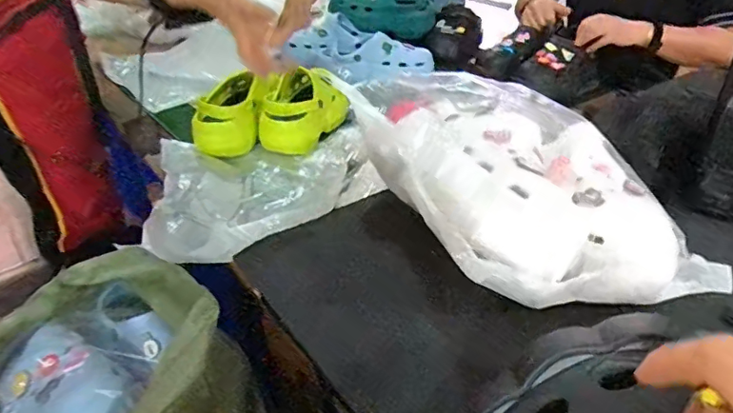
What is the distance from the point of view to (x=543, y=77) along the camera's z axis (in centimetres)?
106.5

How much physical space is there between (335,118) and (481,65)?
0.399 meters

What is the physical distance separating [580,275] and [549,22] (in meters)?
0.965

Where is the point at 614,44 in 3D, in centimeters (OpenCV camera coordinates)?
(52.9, -34.6, 113.8)

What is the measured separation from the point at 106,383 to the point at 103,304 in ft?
0.356

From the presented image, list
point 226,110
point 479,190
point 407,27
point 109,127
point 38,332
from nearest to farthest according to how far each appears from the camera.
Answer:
point 479,190, point 38,332, point 226,110, point 109,127, point 407,27

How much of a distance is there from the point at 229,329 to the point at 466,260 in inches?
10.69

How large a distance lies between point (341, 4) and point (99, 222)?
73.8 centimetres

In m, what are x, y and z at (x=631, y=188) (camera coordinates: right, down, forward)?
(0.243, -0.016, 0.489)

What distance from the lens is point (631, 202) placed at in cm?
48.3

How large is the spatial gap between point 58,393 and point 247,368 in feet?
0.692

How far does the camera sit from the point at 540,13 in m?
1.254

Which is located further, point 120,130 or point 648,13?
point 648,13

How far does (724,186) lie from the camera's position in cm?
58.1

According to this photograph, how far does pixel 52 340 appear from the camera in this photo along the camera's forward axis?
616 millimetres

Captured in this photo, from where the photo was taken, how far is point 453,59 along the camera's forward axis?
1.342 m

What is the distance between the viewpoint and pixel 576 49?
114.8cm

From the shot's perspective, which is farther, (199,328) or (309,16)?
(309,16)

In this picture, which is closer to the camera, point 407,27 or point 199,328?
point 199,328

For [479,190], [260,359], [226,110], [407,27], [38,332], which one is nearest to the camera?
[479,190]

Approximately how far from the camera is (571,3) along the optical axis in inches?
53.47

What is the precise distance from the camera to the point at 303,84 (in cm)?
105.2

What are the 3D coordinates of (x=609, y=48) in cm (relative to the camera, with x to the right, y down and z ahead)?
(52.1, -34.0, 114.3)
